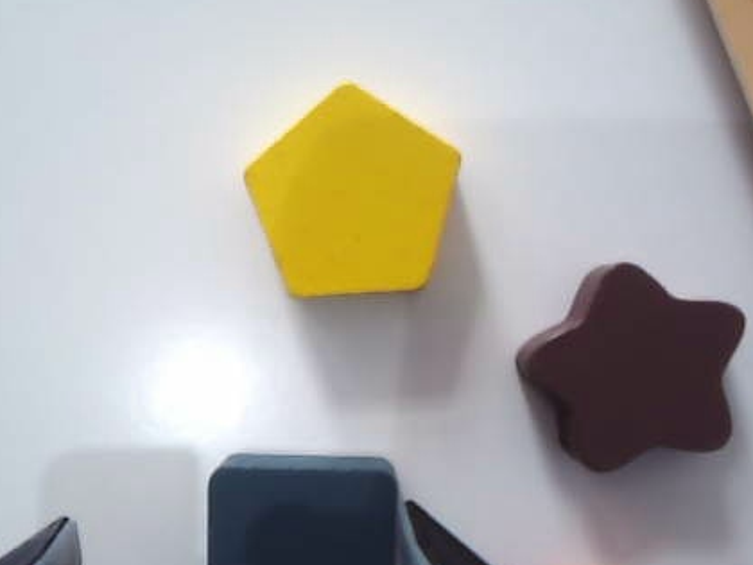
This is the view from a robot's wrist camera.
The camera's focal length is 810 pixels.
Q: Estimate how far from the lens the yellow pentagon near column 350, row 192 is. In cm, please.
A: 13.3 cm
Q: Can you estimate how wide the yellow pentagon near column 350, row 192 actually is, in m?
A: 0.033 m
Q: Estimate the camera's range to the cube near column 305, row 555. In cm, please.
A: 13.9 cm
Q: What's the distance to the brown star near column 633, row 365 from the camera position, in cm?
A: 13.1 cm
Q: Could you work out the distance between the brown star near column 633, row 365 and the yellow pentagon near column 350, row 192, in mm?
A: 53 mm
